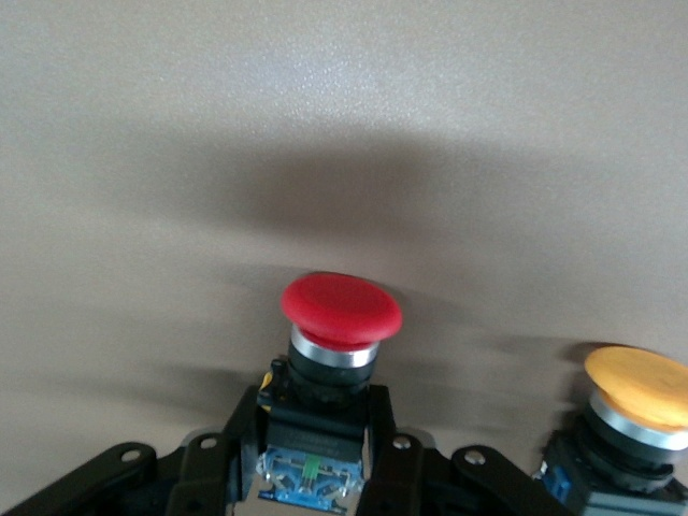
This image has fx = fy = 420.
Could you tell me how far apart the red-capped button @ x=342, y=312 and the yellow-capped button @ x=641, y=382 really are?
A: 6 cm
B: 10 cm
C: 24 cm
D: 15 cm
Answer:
B
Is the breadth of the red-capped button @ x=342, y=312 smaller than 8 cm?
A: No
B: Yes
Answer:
B
